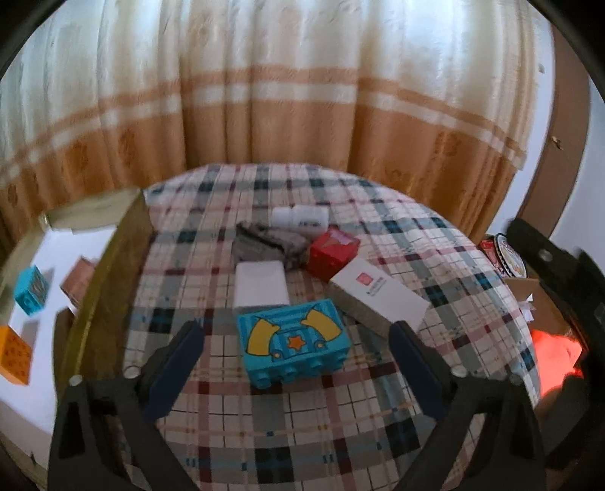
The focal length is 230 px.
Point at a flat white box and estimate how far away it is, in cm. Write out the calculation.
Location: (261, 284)
Edges: (234, 286), (285, 281)
Size in the image = √((285 - 234)² + (286 - 281)²) = 51 px
Real size ≈ 3.7 cm
Depth = focal length · real size / size in the image = 230 · 3.7 / 51 = 16.7 cm
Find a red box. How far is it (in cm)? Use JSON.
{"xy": [333, 254], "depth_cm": 18.5}
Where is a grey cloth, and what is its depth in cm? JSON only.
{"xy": [270, 242], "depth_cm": 18.7}
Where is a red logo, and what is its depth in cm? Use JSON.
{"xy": [364, 278], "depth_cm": 17.4}
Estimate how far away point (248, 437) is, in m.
0.106
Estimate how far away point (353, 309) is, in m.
0.168
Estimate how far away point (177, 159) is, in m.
0.381
